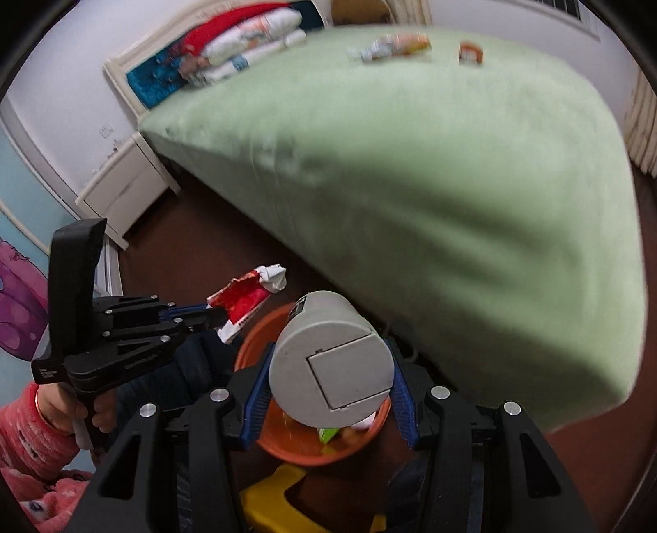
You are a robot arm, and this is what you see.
Of the point at column 463, row 268 and the point at column 380, row 92, the one farther from the camera is the point at column 380, row 92.
Measured point to point, the point at column 135, row 273 and the point at column 310, row 222 are 1.273m apart.
distance from the point at column 463, row 268 to the point at column 321, row 367 is roughly 0.129m
distance from the point at column 272, row 162 to the point at column 380, row 92 is roughly 0.155m
The point at column 135, row 273 appears at a camera distance of 1.061m.
